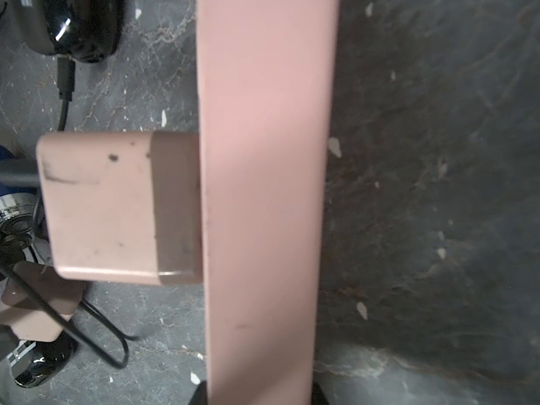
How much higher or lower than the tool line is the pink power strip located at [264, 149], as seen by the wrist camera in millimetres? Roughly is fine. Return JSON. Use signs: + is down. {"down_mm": -75}
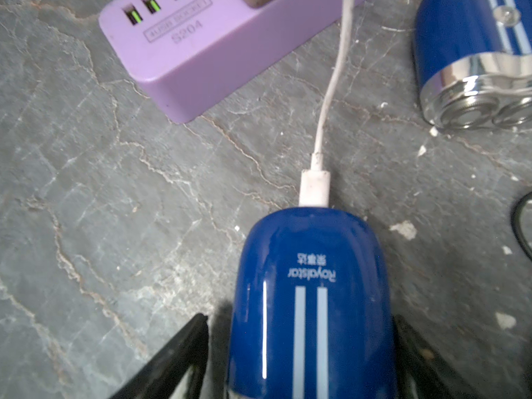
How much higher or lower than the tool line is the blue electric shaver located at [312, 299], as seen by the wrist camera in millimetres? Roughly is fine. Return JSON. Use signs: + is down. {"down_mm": -31}
